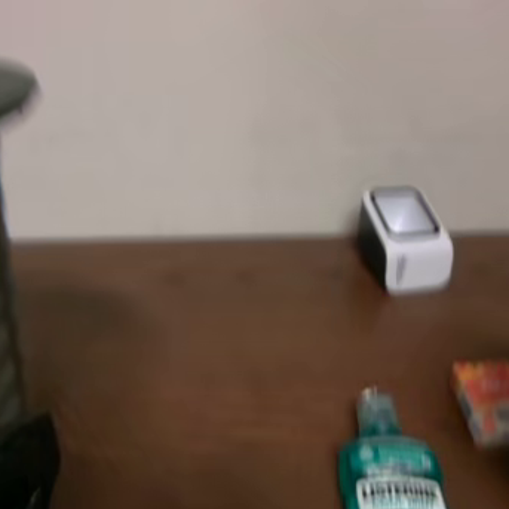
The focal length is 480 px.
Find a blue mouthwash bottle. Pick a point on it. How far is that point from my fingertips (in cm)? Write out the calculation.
Where the fingertips would meet: pixel (280, 439), depth ≈ 9.5 cm
Blue mouthwash bottle: pixel (391, 474), depth ≈ 33.2 cm
Forward = object depth - fingertip depth = 33.2 - 9.5 = 23.7 cm
Right of the fingertips ≈ 7.4 cm
Down from the fingertips ≈ 10.8 cm
Straight-line distance = √(forward² + right² + down²) = √(23.7² + 7.4² + 10.8²) = 27.1 cm
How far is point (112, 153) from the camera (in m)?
0.59
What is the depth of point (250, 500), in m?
0.34
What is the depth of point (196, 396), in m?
0.42
